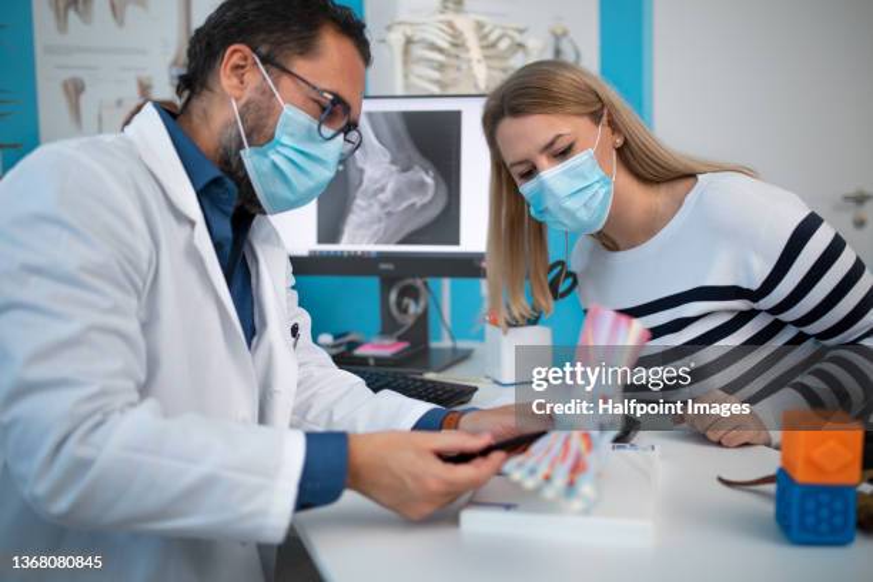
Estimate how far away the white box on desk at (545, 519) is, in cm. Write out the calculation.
Edges: (459, 513), (656, 519)
Actual size ≈ 21.7 cm
Apparent size = √((656 − 459)² + (519 − 513)²) = 197 px
Focal length ≈ 710 px
Distance from the camera = focal length × actual size ÷ apparent size = 710 × 21.7 ÷ 197 = 78.2 cm
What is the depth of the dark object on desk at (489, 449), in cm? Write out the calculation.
Edges: (443, 461), (546, 434)
Actual size ≈ 12.3 cm
Apparent size = √((546 − 443)² + (461 − 434)²) = 106 px
Distance from the camera = focal length × actual size ÷ apparent size = 710 × 12.3 ÷ 106 = 82.4 cm
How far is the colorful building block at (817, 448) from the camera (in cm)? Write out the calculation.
Edges: (780, 447), (863, 447)
Actual size ≈ 8.2 cm
Apparent size = 863 − 780 = 83 px
Distance from the camera = focal length × actual size ÷ apparent size = 710 × 8.2 ÷ 83 = 70.1 cm
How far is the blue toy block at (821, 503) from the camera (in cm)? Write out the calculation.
Edges: (775, 507), (857, 507)
Actual size ≈ 8.2 cm
Apparent size = 857 − 775 = 82 px
Distance from the camera = focal length × actual size ÷ apparent size = 710 × 8.2 ÷ 82 = 71.0 cm
